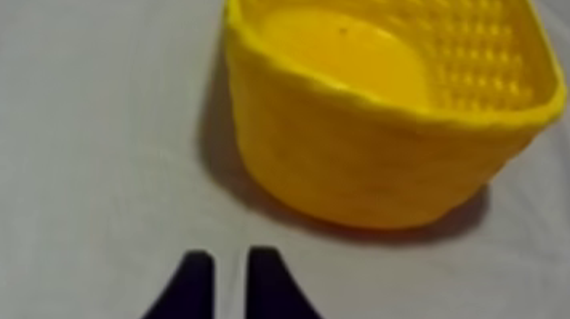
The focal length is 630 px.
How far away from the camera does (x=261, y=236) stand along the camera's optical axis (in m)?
0.319

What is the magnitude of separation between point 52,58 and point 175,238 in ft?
0.484

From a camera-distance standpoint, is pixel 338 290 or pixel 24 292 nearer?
pixel 24 292

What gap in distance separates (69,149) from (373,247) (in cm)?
17.2

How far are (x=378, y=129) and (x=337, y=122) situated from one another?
18 mm

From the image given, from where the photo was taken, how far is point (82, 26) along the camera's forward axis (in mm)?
391

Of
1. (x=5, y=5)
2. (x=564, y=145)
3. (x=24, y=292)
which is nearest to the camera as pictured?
(x=24, y=292)

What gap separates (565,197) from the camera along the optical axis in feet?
1.294

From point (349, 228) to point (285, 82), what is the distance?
111 millimetres

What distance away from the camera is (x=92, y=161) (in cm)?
32.2

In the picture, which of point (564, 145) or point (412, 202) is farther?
point (564, 145)

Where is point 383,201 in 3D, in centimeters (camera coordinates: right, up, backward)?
(4.9, -2.1, -30.6)

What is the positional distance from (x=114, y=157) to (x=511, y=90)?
22.8cm

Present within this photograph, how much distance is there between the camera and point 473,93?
15.21 inches

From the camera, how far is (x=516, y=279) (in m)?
0.339

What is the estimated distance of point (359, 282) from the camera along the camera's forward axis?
0.314m

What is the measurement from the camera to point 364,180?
0.292 metres

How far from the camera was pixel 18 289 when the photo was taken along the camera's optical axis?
0.869ft

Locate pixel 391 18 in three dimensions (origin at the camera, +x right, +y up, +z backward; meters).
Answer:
(0.080, 0.105, -0.456)

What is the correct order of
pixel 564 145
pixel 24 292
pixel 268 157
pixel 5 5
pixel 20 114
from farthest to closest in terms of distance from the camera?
1. pixel 564 145
2. pixel 5 5
3. pixel 20 114
4. pixel 268 157
5. pixel 24 292

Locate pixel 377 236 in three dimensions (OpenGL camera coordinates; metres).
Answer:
(0.050, -0.042, -0.336)

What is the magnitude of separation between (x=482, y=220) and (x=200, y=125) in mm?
177
